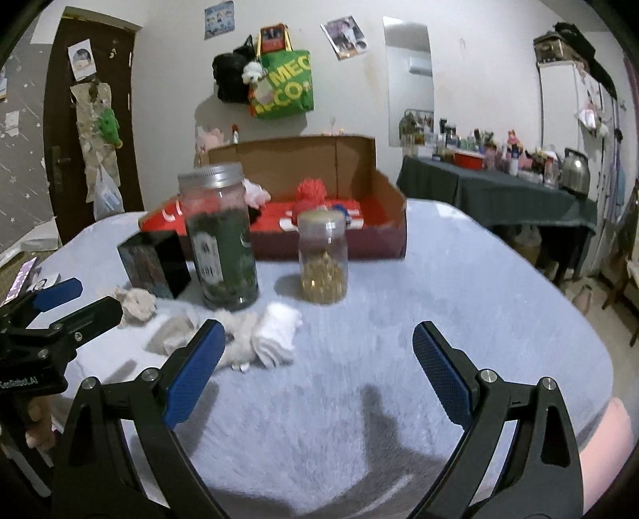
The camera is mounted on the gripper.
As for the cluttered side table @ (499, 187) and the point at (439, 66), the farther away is the point at (439, 66).
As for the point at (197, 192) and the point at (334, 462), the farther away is the point at (197, 192).
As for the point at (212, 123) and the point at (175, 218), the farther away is the point at (212, 123).
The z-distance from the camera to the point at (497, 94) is 1.07 meters.
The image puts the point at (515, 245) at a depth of 1.04 meters.
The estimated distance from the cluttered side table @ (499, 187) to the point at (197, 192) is 1.01 meters.
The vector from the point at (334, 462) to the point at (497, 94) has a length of 1.97 meters.
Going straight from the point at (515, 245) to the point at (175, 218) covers 1.49 meters.
